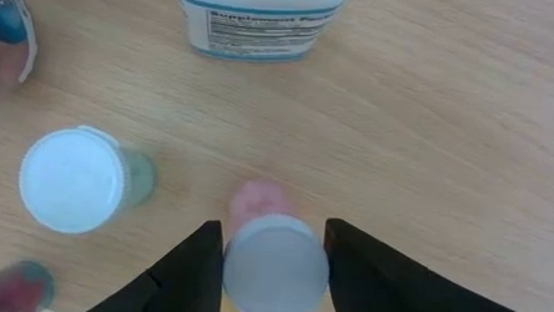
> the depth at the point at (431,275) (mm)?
The depth is 76 mm.
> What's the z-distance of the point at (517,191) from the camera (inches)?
Looks like 7.1 in.
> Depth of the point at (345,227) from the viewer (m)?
About 0.102 m from the camera.
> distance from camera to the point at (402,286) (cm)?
Its depth is about 7.0 cm.
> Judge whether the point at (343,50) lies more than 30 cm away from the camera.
no
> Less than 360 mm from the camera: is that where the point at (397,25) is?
yes
